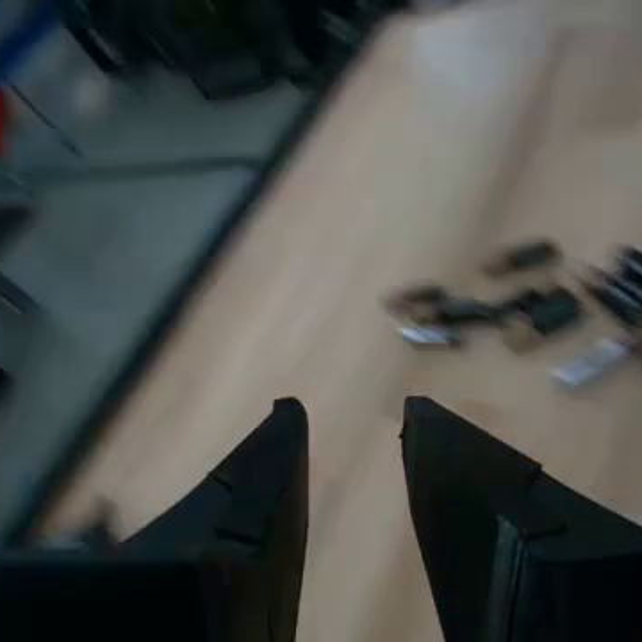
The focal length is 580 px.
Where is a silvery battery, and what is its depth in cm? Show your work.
Pixel: (580, 371)
Endpoints: (561, 382), (625, 342)
Span in pixels = sqrt((625 - 561)**2 + (382 - 342)**2) = 75 px
True span ~ 4.0 cm
Distance = focal length * true span / span in pixels = 580 * 4.0 / 75 = 30.9 cm
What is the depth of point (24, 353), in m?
2.50
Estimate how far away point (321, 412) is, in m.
0.40
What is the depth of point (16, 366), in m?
2.46
